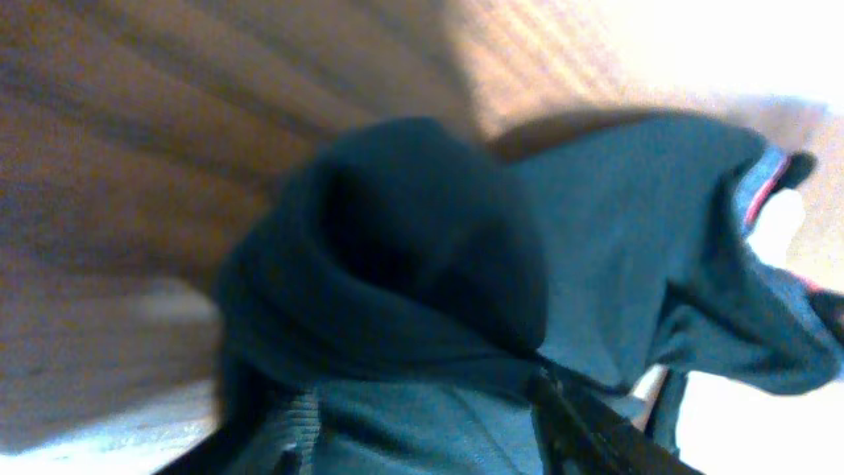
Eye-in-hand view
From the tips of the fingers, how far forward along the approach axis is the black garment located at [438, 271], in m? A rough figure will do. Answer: I'd say 0.03 metres.
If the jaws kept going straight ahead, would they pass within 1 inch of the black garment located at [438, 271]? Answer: yes
